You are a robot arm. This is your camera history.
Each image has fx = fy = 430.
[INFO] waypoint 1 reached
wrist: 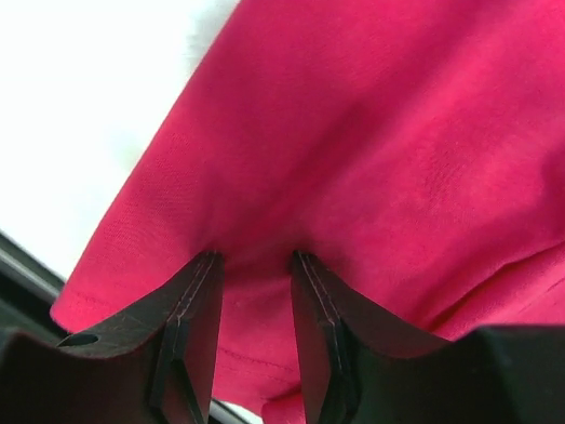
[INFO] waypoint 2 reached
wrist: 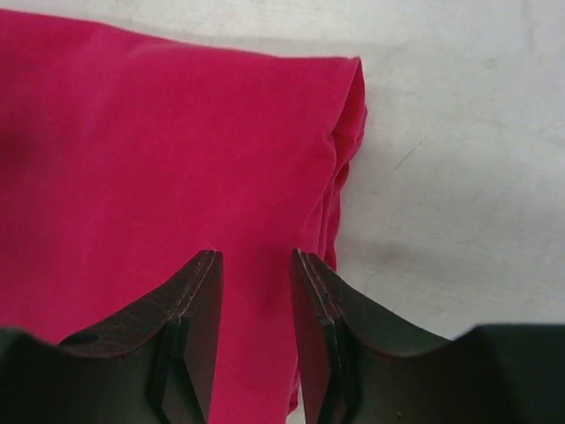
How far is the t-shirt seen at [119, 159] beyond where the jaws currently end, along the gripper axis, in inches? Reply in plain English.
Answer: 2.7 inches from the fingertips.
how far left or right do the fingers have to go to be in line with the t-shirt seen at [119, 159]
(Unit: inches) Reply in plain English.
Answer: Roughly 2.5 inches left for the t-shirt seen at [119, 159].
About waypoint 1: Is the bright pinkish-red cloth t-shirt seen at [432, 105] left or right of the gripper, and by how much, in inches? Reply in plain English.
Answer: Looks like 2.0 inches right.
